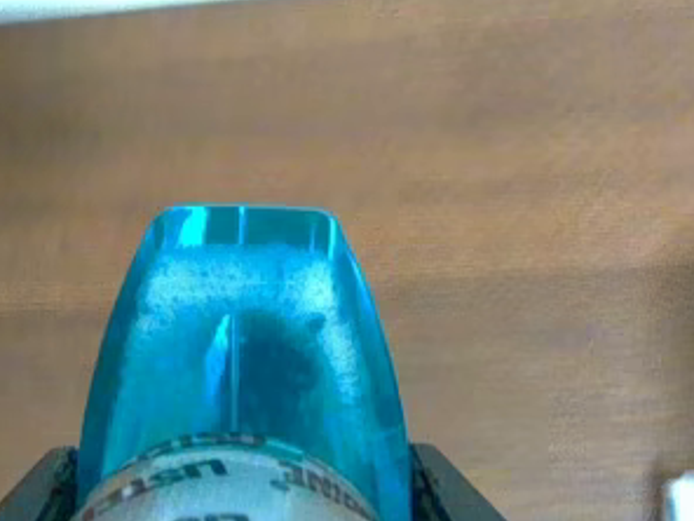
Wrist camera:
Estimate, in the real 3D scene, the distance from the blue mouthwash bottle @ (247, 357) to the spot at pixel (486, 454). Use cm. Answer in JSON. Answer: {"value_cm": 27.5}
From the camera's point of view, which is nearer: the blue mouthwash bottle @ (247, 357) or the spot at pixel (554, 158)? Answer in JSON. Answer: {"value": "blue mouthwash bottle @ (247, 357)"}
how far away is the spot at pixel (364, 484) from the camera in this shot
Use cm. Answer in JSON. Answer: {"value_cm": 8.2}
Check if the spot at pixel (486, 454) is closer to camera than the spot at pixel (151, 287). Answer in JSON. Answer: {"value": false}
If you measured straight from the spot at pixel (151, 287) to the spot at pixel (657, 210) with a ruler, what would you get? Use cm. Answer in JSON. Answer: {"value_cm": 31.7}
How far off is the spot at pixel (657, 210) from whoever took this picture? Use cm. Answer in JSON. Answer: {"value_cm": 35.7}
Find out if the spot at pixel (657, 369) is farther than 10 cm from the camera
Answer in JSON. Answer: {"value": true}
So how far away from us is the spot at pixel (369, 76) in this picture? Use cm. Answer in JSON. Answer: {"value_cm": 36.5}
